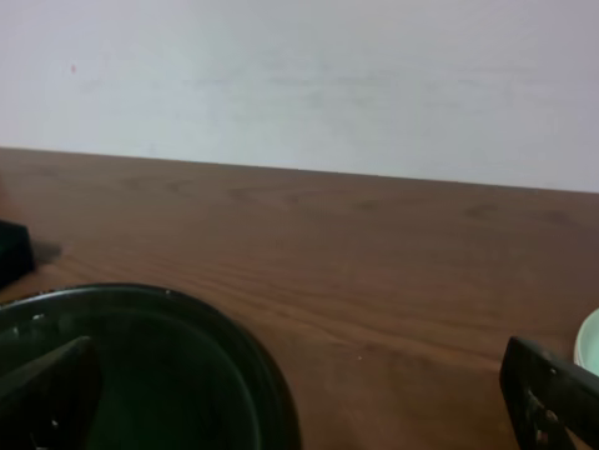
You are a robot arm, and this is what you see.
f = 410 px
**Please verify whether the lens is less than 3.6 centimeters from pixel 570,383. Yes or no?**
no

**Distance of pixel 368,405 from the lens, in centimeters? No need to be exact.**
Looks like 28 centimeters.

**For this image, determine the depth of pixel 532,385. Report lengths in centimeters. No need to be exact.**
That's 8 centimeters.

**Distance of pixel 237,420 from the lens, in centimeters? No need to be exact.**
The depth is 27 centimeters.

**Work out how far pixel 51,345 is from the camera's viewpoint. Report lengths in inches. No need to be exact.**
About 14 inches.

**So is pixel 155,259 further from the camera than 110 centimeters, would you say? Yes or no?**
no

